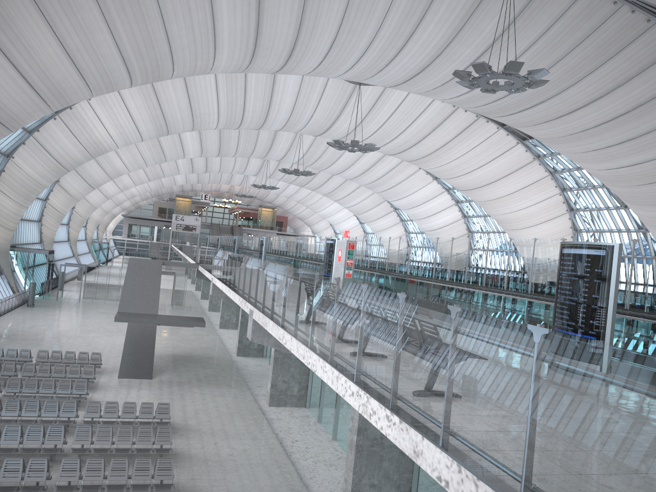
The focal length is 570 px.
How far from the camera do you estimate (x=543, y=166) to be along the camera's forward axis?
48.8 m

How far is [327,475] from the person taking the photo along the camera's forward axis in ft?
54.1

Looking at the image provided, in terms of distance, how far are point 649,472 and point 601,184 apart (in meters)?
48.5

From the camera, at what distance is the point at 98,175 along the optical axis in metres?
60.2

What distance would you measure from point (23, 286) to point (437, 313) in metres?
49.8

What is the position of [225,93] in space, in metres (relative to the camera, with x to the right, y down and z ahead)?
(-7.69, -11.42, 42.48)

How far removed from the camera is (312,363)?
770 centimetres

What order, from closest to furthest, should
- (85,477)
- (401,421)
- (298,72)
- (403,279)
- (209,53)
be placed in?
(401,421)
(85,477)
(403,279)
(209,53)
(298,72)

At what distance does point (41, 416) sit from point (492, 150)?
41.1 meters

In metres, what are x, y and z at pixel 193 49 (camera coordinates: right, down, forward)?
(-6.46, -9.44, 27.22)

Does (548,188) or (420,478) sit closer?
(420,478)

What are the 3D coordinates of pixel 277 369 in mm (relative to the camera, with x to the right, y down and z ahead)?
(-2038, 5024, 23026)

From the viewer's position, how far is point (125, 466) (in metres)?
13.6

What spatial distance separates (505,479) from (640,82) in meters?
32.8

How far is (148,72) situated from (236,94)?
1499cm

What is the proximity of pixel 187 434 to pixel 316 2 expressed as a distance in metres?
19.0

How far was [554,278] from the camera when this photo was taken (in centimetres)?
1250

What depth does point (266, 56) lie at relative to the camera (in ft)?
96.9

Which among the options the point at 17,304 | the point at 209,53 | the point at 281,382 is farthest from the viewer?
the point at 17,304

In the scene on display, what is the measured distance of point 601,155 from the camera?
121 feet

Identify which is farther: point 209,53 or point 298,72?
point 298,72

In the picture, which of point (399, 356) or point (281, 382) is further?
point (281, 382)

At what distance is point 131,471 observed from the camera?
1511 centimetres
